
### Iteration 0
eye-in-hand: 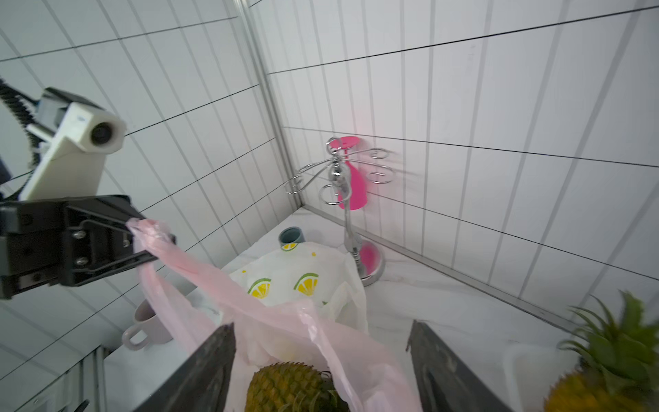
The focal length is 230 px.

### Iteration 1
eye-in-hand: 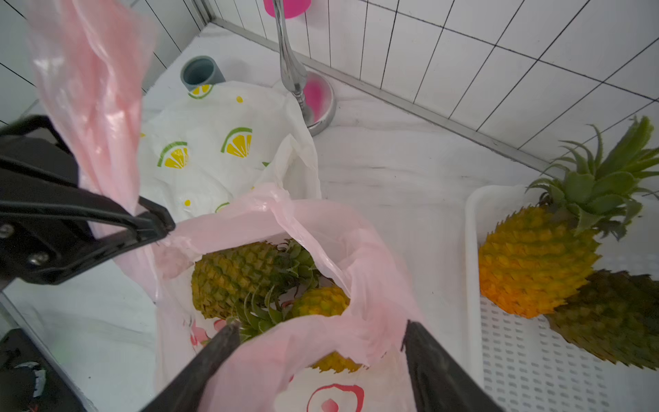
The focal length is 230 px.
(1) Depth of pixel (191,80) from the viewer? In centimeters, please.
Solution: ~48 cm
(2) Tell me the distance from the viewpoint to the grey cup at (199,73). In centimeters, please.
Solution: ~49 cm
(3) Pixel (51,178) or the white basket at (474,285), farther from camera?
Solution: The white basket at (474,285)
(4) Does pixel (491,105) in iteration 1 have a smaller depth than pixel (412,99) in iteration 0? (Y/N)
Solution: Y
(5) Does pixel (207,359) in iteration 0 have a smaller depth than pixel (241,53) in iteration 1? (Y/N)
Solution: Y
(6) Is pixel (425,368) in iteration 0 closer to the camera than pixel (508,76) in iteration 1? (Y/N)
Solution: Y
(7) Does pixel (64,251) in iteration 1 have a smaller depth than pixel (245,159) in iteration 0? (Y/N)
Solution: Y
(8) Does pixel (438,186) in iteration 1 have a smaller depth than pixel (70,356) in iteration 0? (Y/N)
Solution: Y
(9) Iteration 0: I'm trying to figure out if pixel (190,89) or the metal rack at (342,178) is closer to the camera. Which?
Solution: The metal rack at (342,178)
